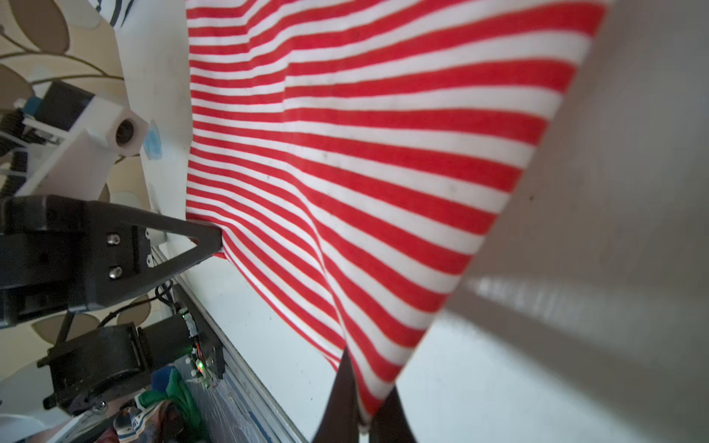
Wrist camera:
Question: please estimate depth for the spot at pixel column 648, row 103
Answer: Maybe 5.9 centimeters.

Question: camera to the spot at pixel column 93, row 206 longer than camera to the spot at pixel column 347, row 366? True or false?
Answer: true

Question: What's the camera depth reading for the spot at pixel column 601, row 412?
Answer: The camera is 7.9 centimeters from the spot at pixel column 601, row 412.

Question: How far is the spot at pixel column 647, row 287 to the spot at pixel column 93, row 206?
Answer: Roughly 28.1 centimeters.

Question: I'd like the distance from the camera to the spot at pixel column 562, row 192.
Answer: Roughly 7.4 centimeters.

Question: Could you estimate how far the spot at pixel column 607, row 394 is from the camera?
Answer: It's about 7.7 centimeters away.

